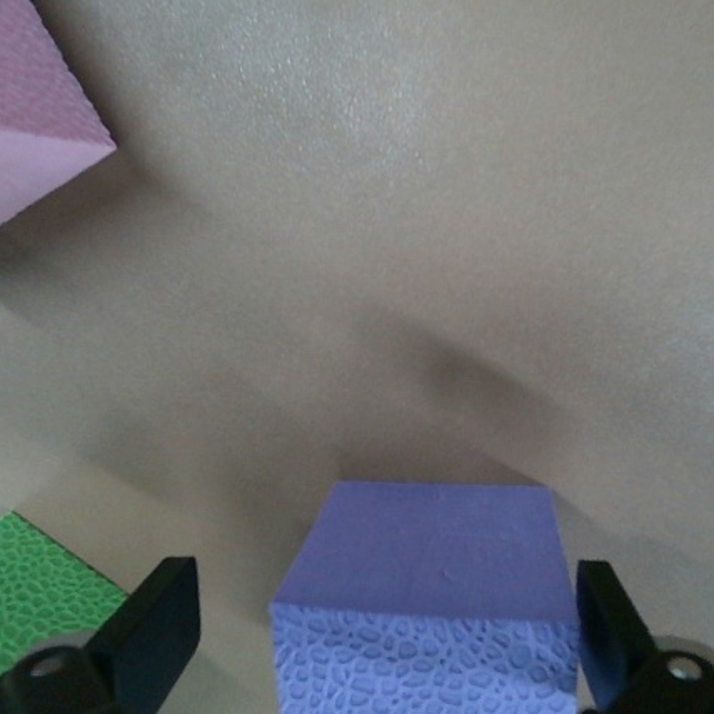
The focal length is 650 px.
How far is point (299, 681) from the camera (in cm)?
12.9
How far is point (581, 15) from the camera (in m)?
0.151
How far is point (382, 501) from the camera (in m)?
0.172
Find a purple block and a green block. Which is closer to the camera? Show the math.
Purple block: pixel (424, 611), depth ≈ 12.6 cm
Green block: pixel (9, 591), depth ≈ 17.9 cm
Depths: 12.6 < 17.9
Closer to the camera: purple block
